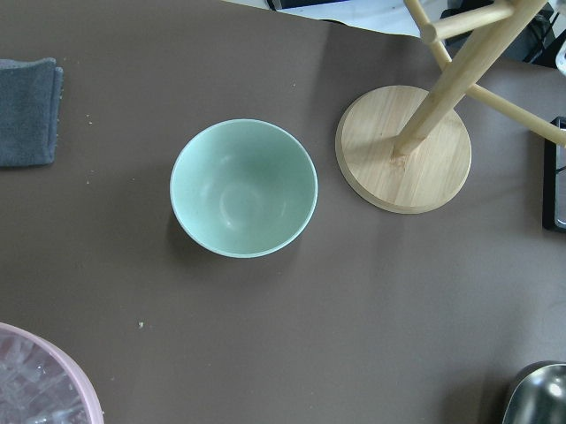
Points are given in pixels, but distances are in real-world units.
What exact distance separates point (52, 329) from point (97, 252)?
8.0 centimetres

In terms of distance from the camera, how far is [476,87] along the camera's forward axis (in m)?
0.314

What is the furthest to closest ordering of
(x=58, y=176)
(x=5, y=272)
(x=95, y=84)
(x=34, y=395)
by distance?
(x=95, y=84), (x=58, y=176), (x=5, y=272), (x=34, y=395)

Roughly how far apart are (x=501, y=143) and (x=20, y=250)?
52.4 cm

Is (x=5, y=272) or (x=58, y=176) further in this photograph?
(x=58, y=176)

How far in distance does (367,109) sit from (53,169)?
0.341 metres

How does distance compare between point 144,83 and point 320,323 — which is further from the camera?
point 144,83

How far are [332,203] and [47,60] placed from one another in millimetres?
349

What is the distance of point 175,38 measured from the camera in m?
0.477

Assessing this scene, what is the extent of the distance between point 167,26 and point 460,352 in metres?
0.479

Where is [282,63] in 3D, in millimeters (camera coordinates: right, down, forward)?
(-2, -172, 477)

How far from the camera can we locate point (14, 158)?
1.358 feet

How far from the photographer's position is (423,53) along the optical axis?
1.615ft

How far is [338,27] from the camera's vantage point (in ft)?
1.625

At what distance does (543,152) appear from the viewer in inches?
18.34

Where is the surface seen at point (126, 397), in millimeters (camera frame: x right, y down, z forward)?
(-144, 170, 371)

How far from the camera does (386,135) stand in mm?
446

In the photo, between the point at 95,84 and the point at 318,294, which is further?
the point at 95,84

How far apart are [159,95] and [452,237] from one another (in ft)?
1.159

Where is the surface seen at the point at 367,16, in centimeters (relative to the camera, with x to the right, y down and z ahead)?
(12.7, -29.8, 62.5)

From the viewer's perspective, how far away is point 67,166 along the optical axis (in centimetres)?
42.7

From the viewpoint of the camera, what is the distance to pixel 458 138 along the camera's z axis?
451 millimetres

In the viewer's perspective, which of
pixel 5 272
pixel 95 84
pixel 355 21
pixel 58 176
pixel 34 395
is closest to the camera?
pixel 34 395
